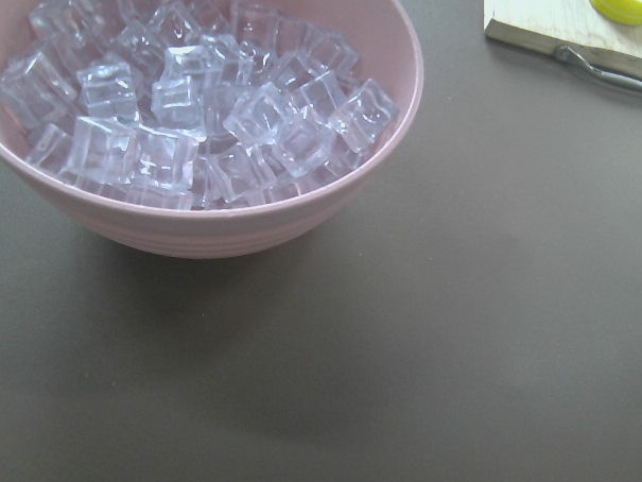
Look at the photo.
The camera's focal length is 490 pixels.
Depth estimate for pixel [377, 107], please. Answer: 0.229 m
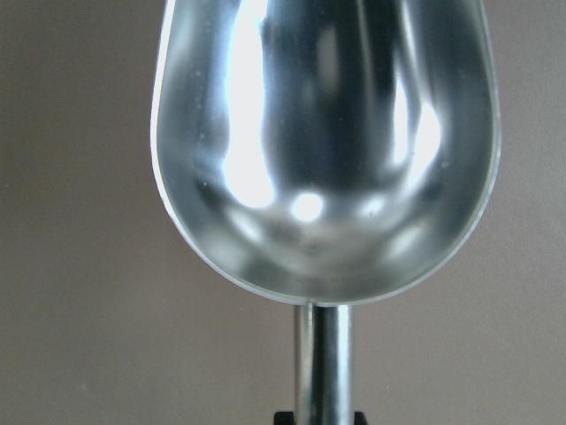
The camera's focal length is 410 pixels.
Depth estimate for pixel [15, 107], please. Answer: 0.192 m
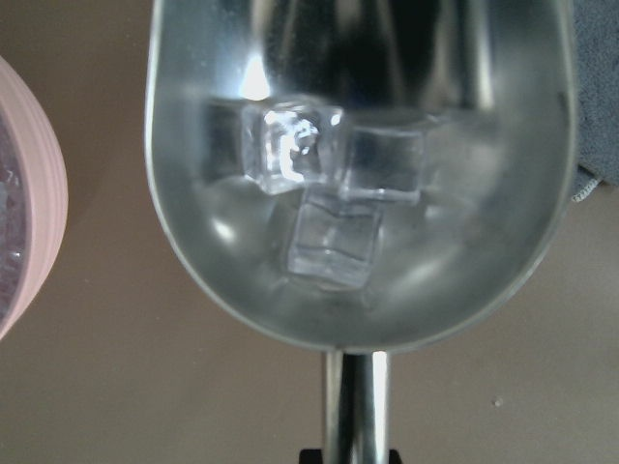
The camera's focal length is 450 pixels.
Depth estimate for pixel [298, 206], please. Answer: 0.140 m
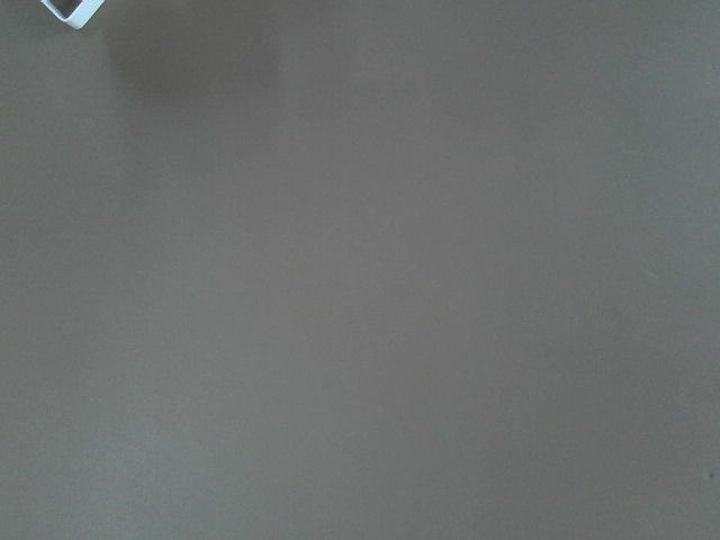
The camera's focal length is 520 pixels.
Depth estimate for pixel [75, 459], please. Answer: 0.379 m
